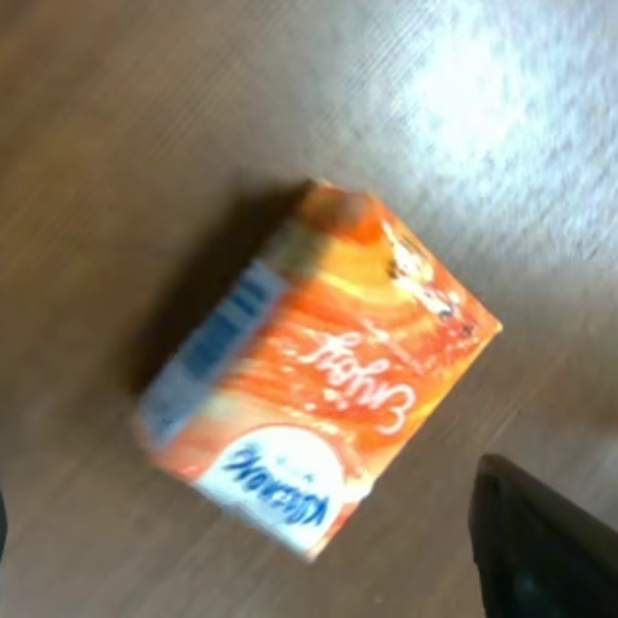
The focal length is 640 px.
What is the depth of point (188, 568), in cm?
17.4
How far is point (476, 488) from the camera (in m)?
0.095
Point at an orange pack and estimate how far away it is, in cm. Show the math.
Pixel: (307, 381)
Edges: (211, 497), (419, 242)
Size in the image = sqrt((419 - 211)^2 + (497 - 242)^2) = 329 px
Actual size: about 7.2 cm
Distance from the camera = focal length * actual size / size in the image = 640 * 7.2 / 329 = 14.0 cm
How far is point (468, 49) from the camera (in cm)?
16.2
